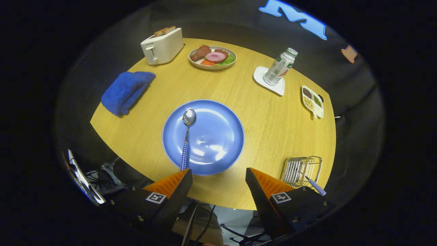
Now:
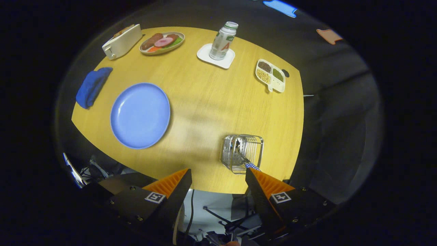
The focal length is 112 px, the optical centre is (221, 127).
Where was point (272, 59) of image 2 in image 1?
[309, 84]
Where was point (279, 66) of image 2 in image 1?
[316, 91]
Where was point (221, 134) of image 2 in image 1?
[282, 158]
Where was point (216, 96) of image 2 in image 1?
[277, 122]
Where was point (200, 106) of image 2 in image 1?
[265, 132]
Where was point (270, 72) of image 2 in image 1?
[312, 99]
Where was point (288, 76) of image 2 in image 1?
[323, 100]
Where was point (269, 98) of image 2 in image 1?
[314, 124]
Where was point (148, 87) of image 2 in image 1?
[213, 106]
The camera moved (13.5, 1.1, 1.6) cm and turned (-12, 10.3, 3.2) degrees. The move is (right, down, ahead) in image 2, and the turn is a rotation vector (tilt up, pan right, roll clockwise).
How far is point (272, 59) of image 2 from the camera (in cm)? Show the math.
In image 1: (309, 84)
Lens distortion: too large to triangulate
Estimated depth: about 43.7 cm
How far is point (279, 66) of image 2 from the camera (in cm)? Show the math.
In image 1: (316, 91)
Lens distortion: too large to triangulate
Estimated depth: about 44.2 cm
